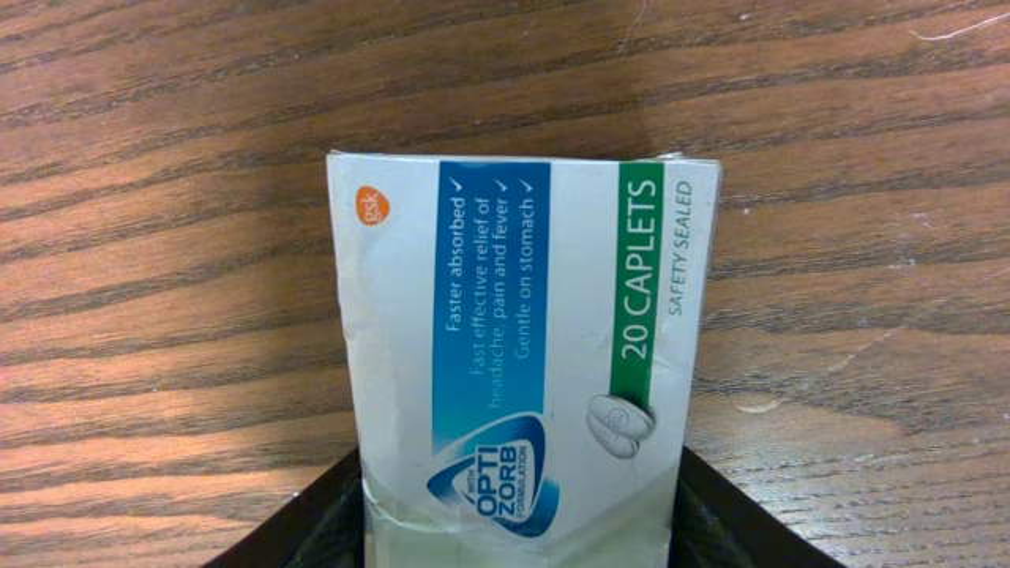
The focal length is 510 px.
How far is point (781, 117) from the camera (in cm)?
8.7
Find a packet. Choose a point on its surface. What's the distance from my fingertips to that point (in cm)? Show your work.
Where the fingertips would meet: pixel (504, 465), depth ≈ 9.5 cm
Packet: pixel (524, 261), depth ≈ 6.9 cm
Ahead = object depth − fingertip depth = 6.9 − 9.5 = -2.6 cm
Right of the fingertips ≈ 0.3 cm
Down from the fingertips ≈ -3.7 cm
Distance = √(ahead² + right² + down²) = √((-2.6)² + 0.3² + (-3.7)²) = 4.5 cm
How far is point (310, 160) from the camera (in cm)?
9.6
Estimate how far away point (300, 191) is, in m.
0.10
